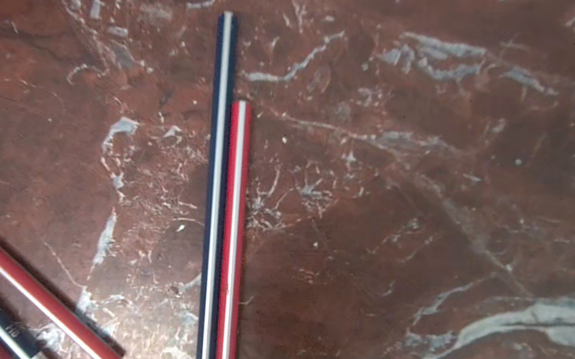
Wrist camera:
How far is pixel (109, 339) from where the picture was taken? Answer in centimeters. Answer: Depth: 13.1 centimeters.
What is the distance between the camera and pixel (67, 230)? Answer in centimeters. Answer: Somewhere near 13.2 centimeters.
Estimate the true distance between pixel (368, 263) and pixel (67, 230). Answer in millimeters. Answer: 118 millimeters or so.
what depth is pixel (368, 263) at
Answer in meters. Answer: 0.139 meters, roughly.
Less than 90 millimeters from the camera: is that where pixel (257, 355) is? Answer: No.
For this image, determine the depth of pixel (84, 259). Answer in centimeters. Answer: Estimated at 13.2 centimeters.
